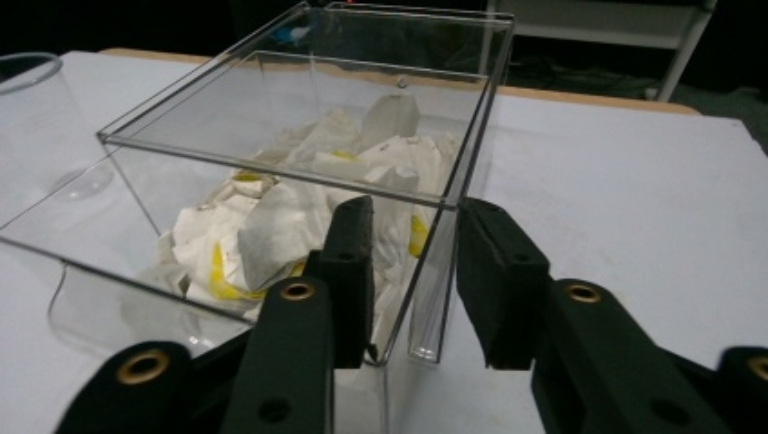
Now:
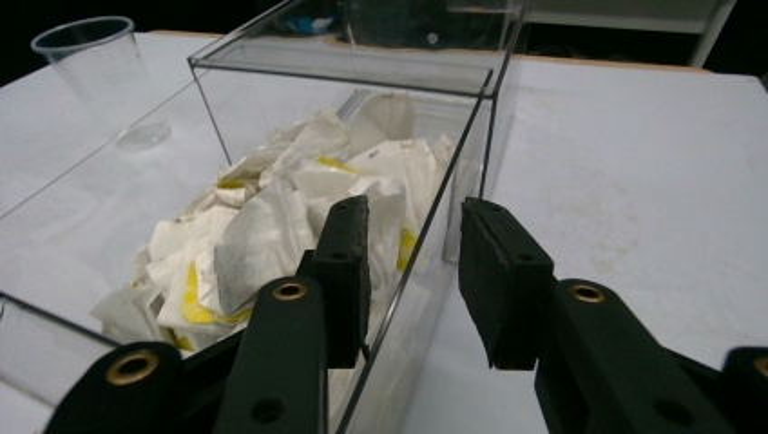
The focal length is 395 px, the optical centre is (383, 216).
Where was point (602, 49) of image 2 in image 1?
[581, 62]
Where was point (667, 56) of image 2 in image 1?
[644, 70]
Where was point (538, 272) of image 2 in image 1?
on the gripper
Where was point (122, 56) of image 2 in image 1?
[51, 99]
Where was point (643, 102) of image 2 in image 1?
[627, 147]
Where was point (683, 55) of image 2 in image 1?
[658, 71]
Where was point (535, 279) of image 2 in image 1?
on the gripper
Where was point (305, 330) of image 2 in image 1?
on the gripper
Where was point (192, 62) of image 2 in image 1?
[109, 135]
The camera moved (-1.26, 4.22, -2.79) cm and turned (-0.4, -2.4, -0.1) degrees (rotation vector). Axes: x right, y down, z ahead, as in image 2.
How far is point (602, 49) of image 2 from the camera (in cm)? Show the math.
In image 1: (581, 62)
Lens distortion: small
Without the rotation = (581, 62) rotated by (0.4, 2.4, 0.1) degrees = (603, 56)
Parallax in y = 56 - 49 = 7 px, too small to triangulate
Depth ≈ 183.9 cm
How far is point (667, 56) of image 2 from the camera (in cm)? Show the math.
In image 1: (644, 70)
Lens distortion: small
Without the rotation = (644, 70) rotated by (0.4, 2.4, 0.1) degrees = (669, 63)
Parallax in y = 63 - 56 = 7 px, too small to triangulate
Depth ≈ 170.5 cm
